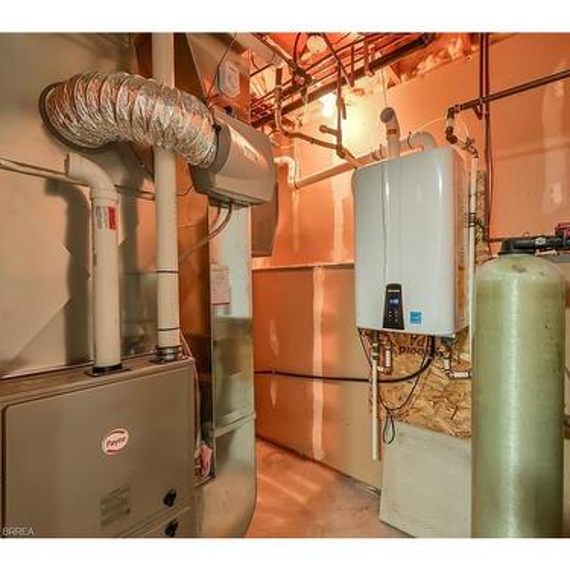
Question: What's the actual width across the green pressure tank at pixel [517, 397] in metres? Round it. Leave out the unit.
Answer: 0.26

